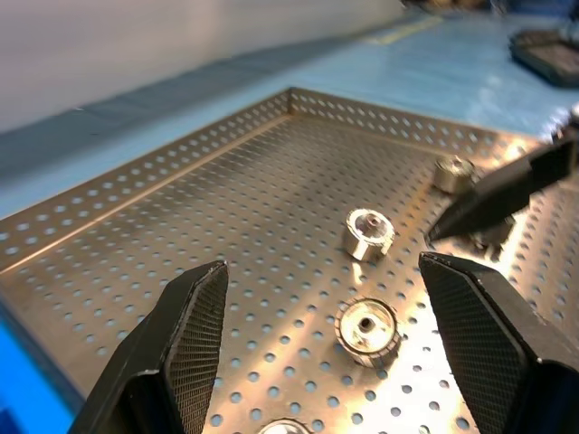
Q: Give me the direct distance from the surface at (498, 368) to the surface at (172, 170).
A: 63.8 cm
B: 34.7 cm
A: B
Q: Let me check the distance from the surface at (458, 130) to the surface at (119, 199).
A: 17.4 cm
B: 71.8 cm
C: 35.3 cm
A: C
Q: Which sits further from the lens, the surface at (378, 240) or the surface at (429, 405)?
A: the surface at (429, 405)
B: the surface at (378, 240)
A: B
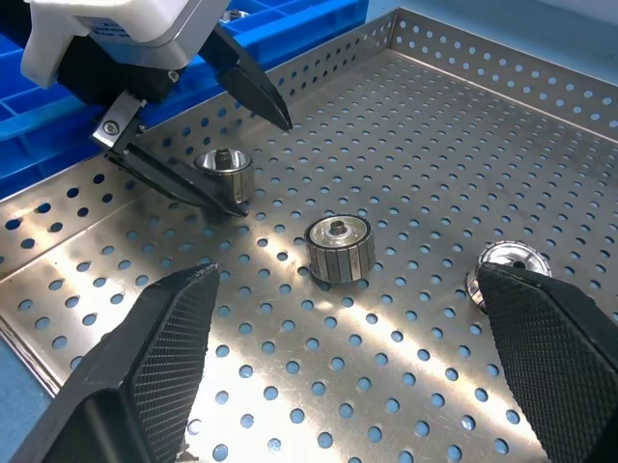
Q: Give me the direct distance from the surface at (589, 178) to the surface at (518, 191).
A: 31.4 cm
B: 7.1 cm
C: 11.7 cm
D: 19.2 cm
A: B
Q: Let me check the distance from the surface at (383, 207) to the surface at (177, 22).
A: 9.9 cm
B: 17.6 cm
A: B
Q: Which sits further from the lens, the surface at (177, 22) or the surface at (383, 207)?
A: the surface at (177, 22)
B: the surface at (383, 207)
A: B
